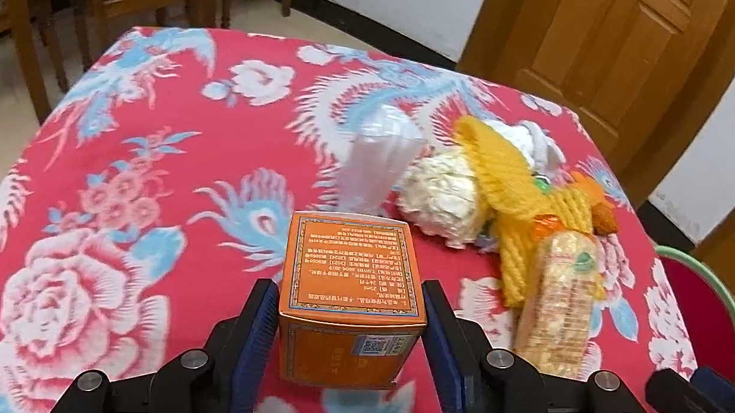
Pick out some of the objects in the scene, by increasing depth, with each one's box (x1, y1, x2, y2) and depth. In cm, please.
packaged food bar: [513, 231, 600, 379], 16.8 cm
clear plastic cup: [337, 105, 425, 215], 18.0 cm
yellow knitted cloth: [454, 116, 593, 308], 19.8 cm

